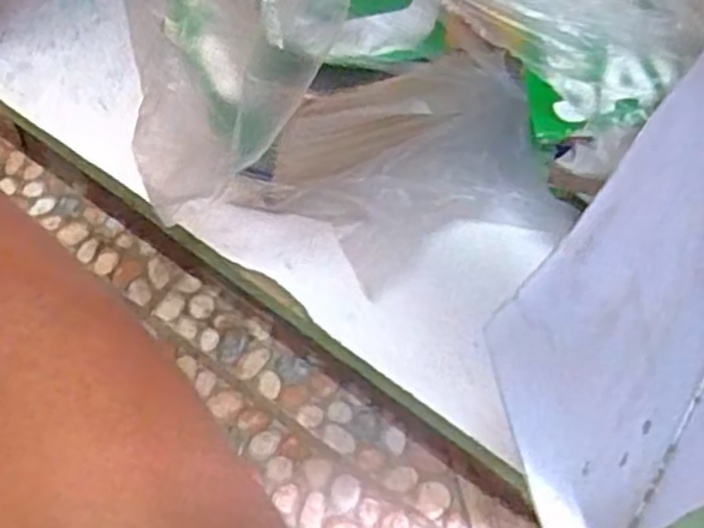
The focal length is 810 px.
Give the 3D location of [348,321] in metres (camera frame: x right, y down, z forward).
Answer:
(-0.003, 0.031, 0.455)

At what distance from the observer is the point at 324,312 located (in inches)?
17.95

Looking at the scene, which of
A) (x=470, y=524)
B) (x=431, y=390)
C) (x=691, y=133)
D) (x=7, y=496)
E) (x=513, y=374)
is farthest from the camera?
(x=470, y=524)

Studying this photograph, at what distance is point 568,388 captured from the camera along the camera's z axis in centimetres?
31.6

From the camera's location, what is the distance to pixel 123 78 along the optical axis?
531 mm

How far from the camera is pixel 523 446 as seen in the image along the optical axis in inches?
12.12

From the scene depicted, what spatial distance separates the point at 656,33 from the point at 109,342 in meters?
0.262

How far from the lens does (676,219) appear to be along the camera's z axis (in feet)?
1.140

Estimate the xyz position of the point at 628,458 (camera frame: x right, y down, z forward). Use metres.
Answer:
(0.120, 0.084, 0.384)

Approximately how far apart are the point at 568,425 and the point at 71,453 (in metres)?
0.208

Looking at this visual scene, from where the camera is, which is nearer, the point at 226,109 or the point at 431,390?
the point at 226,109

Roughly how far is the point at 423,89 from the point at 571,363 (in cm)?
16.3

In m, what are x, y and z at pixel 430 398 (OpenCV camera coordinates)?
(0.039, 0.068, 0.436)

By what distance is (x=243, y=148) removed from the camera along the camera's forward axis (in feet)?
1.253

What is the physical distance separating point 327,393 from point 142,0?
0.916ft

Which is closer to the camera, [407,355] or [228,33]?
[228,33]

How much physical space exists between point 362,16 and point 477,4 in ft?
0.209

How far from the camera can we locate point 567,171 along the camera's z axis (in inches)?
16.10

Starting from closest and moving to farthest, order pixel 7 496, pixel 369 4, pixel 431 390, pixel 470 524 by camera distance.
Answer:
1. pixel 7 496
2. pixel 369 4
3. pixel 431 390
4. pixel 470 524

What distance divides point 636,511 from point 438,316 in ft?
0.428

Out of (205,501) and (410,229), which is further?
(410,229)

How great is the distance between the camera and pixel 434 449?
0.542 metres

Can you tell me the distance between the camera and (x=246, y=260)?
46.8cm
